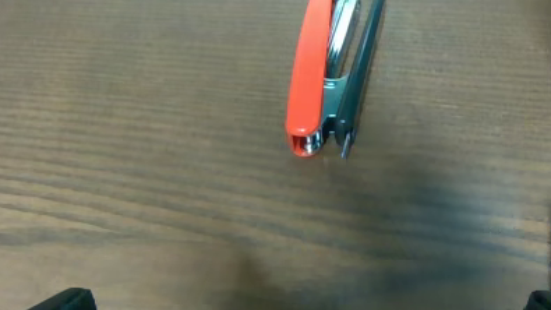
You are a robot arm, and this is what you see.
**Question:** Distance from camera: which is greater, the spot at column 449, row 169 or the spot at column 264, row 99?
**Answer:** the spot at column 264, row 99

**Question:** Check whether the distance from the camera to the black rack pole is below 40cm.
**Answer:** can't see any black rack pole

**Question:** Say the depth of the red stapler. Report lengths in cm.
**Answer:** 20.6cm

